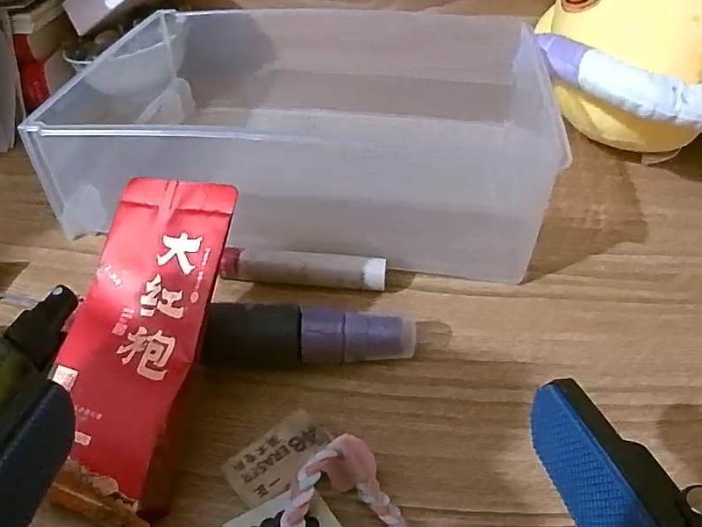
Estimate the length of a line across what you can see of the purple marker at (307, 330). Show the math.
Actual span ≈ 2.3 cm
Edges: (307, 364), (308, 306)
Apparent span = √((308 − 307)² + (364 − 306)²) = 58 px
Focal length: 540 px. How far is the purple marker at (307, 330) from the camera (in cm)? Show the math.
Distance from the camera = focal length × actual span ÷ apparent span = 540 × 2.3 ÷ 58 = 21.4 cm
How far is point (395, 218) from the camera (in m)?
0.23
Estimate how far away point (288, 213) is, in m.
0.25
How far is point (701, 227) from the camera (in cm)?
25.5
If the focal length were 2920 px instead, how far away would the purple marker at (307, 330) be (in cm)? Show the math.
Distance from the camera = focal length × actual span ÷ apparent span = 2920 × 2.3 ÷ 58 = 115.8 cm
